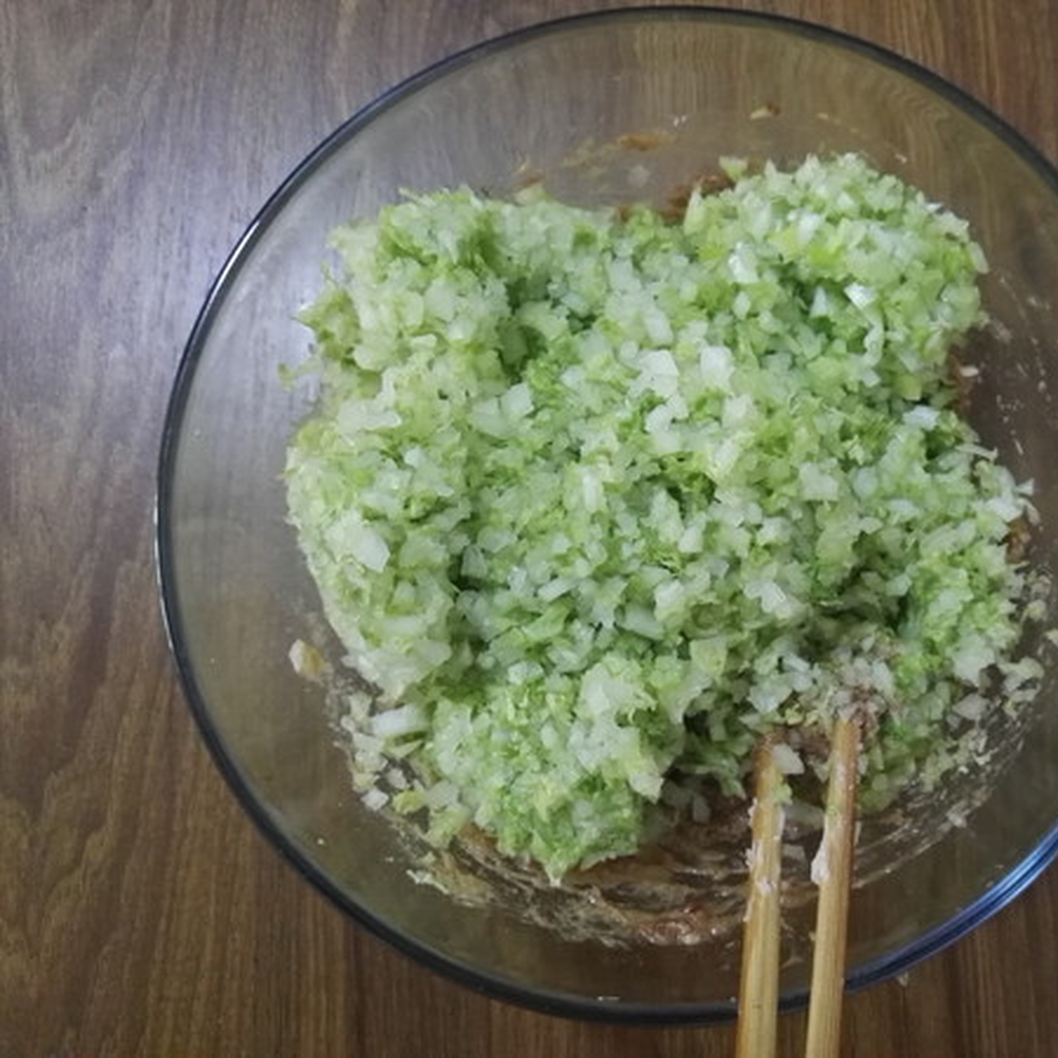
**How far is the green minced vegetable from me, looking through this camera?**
Estimated at 47.1 cm.

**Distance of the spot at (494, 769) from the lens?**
That's 47.5 cm.

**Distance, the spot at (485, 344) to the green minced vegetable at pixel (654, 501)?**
Around 5.4 cm.

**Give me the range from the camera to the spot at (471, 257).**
I'd say 48.0 cm.

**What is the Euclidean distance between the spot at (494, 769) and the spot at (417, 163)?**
It comes to 15.4 cm.

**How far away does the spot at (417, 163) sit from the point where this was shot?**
Somewhere near 51.6 cm.

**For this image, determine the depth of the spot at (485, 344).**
It's roughly 47.7 cm from the lens.

